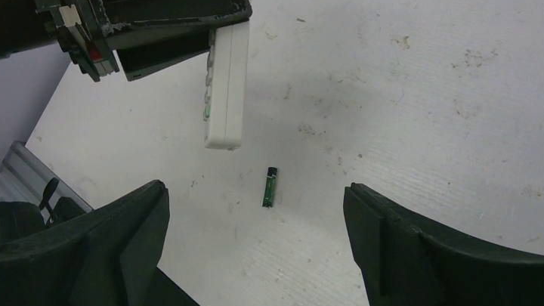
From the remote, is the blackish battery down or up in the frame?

down

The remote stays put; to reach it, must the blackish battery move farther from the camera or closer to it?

closer

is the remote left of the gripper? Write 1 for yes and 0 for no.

1

